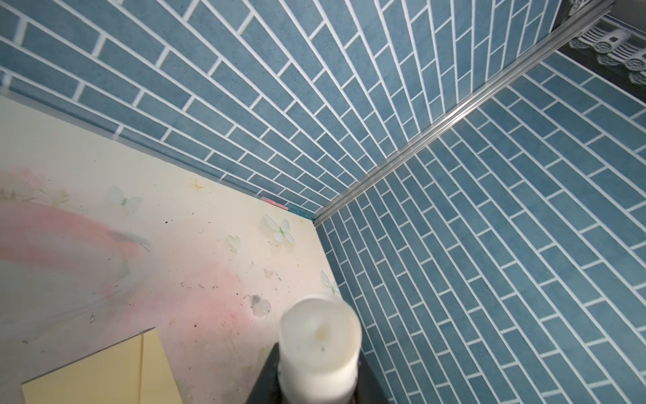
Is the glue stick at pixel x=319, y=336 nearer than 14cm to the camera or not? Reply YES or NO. YES.
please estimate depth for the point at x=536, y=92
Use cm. 61.2
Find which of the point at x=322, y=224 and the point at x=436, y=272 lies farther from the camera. point at x=322, y=224
